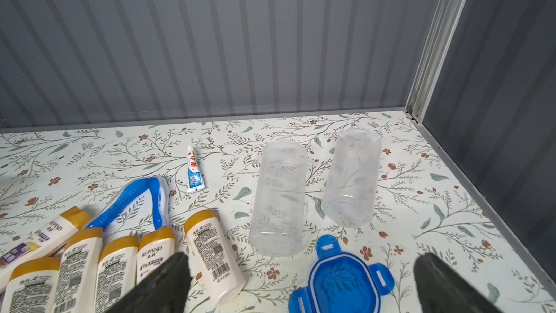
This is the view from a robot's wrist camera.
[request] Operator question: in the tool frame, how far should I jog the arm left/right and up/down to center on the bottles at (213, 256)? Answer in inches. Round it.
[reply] 5 in to the left, 7 in down
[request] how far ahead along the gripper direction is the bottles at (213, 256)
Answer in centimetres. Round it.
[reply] 13 cm
